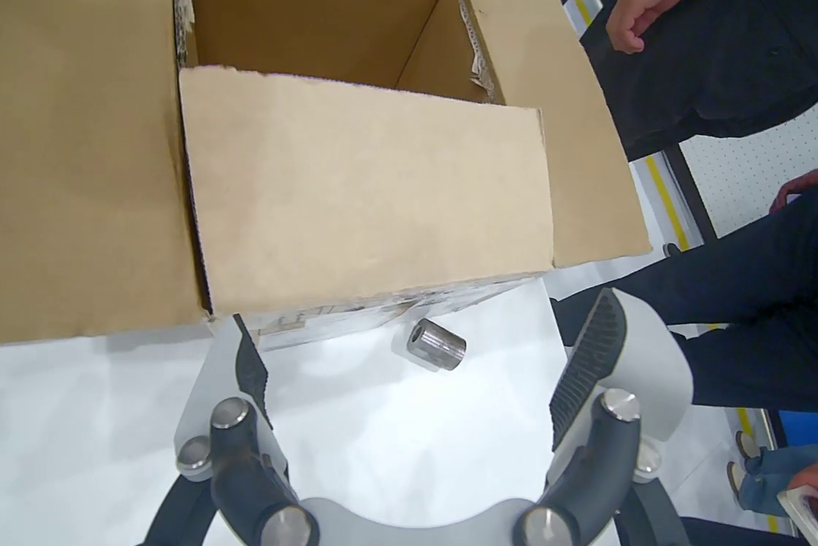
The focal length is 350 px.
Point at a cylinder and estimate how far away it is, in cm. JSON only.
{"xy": [436, 347], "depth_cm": 33.9}
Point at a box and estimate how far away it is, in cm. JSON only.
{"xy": [357, 186], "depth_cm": 18.9}
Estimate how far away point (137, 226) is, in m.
0.142
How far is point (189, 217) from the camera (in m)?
0.156
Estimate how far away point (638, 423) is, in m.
0.073
